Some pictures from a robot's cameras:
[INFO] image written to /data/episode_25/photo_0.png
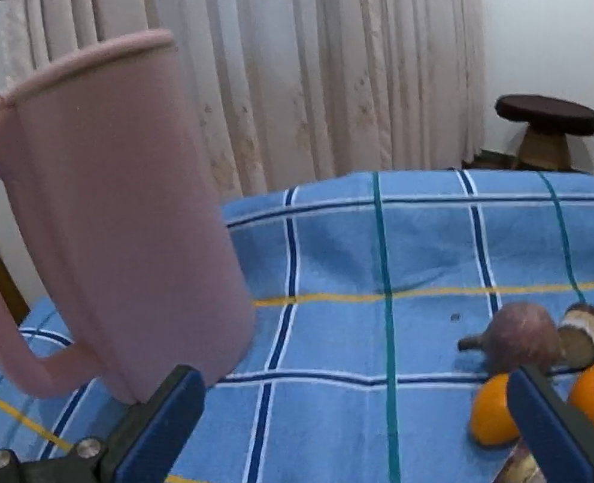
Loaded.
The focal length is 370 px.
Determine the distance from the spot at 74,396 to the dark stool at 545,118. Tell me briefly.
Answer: It comes to 205.8 centimetres.
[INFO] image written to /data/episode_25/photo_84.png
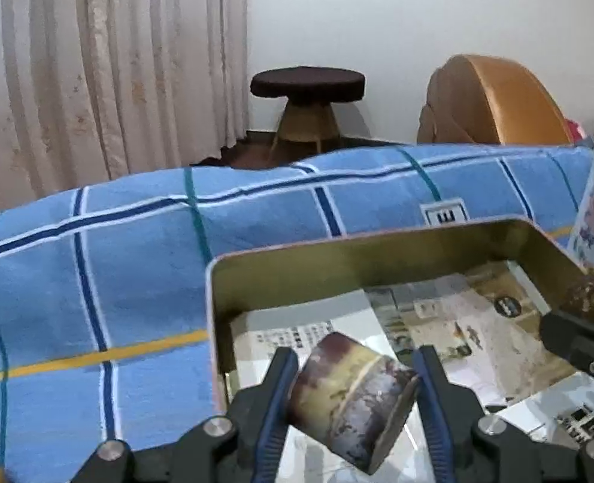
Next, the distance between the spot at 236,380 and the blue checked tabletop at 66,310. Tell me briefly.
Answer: I'd say 11.2 centimetres.
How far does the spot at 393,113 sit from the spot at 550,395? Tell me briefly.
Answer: The distance is about 237.2 centimetres.
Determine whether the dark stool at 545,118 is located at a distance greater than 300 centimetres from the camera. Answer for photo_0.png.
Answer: no
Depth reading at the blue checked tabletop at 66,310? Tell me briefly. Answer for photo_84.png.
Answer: Maybe 18.5 centimetres.
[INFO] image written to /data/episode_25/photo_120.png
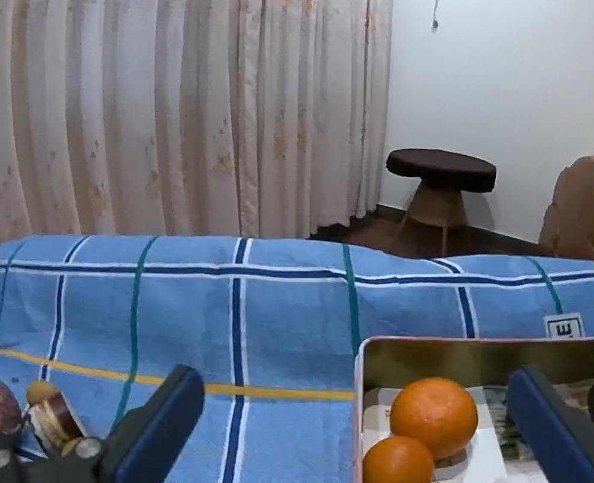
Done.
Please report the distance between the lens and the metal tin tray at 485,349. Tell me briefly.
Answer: Roughly 18.8 centimetres from the viewpoint.
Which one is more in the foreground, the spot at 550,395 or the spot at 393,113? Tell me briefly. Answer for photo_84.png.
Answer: The spot at 550,395 is nearer.
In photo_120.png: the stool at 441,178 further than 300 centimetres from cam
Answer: no
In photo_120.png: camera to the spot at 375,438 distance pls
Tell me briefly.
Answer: 17.9 centimetres or so.
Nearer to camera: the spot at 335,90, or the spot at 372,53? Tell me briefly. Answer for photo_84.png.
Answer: The spot at 335,90 is closer.
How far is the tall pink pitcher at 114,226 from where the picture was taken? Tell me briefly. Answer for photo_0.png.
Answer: 17.0 centimetres from the camera.
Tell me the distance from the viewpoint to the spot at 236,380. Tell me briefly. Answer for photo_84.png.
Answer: Approximately 17.1 centimetres.
